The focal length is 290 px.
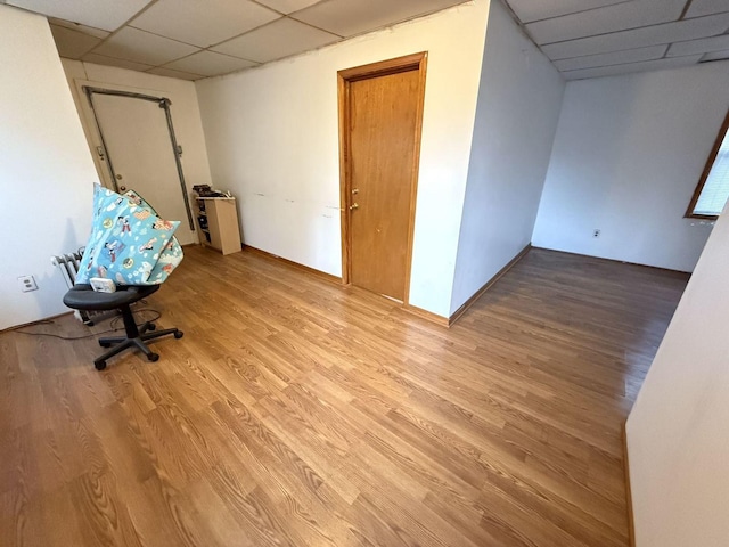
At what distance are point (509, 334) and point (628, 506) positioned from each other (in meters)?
1.34

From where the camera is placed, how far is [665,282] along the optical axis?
3.59 metres

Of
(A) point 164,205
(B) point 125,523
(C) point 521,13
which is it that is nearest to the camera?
(B) point 125,523

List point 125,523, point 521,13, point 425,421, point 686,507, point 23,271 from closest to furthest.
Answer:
point 686,507
point 125,523
point 425,421
point 521,13
point 23,271

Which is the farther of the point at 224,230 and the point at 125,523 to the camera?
the point at 224,230

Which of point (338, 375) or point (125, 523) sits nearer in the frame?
point (125, 523)

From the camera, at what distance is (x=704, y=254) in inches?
52.3

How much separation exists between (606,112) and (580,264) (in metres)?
2.07

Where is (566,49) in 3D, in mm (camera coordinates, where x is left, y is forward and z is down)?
(-1893, 2670, -2096)

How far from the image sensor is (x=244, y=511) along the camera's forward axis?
48.4 inches

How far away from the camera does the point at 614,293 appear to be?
3.29 metres

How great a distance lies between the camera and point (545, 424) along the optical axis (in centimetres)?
165

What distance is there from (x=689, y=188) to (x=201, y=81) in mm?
6665

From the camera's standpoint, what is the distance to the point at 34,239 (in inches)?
95.2

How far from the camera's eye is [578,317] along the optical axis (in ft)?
9.12

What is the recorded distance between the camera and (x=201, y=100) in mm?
4242

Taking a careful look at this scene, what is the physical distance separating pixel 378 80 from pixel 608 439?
9.85ft

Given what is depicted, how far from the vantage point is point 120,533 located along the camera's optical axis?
3.78ft

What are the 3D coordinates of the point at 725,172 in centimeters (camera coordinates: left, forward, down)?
(-427, 338, -120)

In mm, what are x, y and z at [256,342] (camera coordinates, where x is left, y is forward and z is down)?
(883, 2338, 565)

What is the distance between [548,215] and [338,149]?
3.64 metres

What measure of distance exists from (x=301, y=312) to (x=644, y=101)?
195 inches
